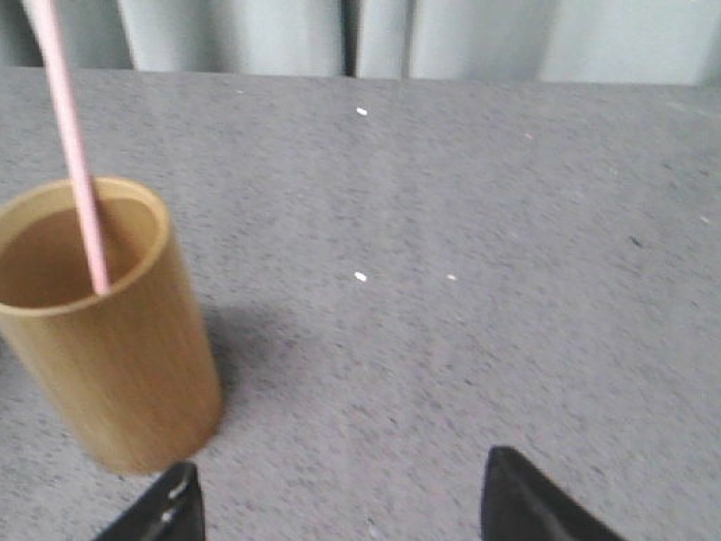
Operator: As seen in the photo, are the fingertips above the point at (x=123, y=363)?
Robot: No.
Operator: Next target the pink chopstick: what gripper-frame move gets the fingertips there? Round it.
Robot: Left 12 cm; up 4 cm; forward 20 cm.
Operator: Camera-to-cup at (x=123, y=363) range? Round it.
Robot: 28 cm.
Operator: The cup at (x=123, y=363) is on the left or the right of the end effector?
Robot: Left.
